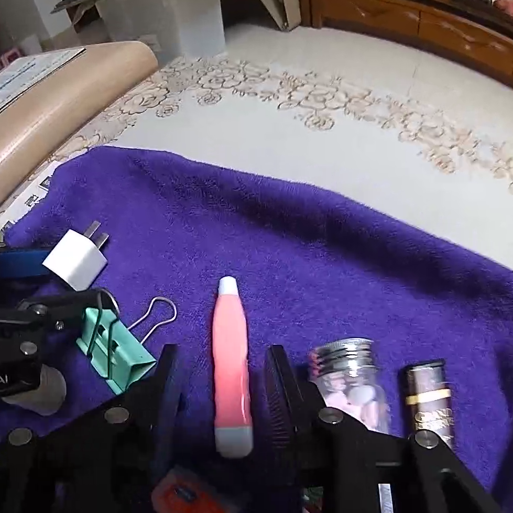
If I add a logo on one half, which half makes it overlap the green binder clip, left or right?
left
Suppose a sheet of paper hides the photo's left half. Would most of the green binder clip be hidden?
yes
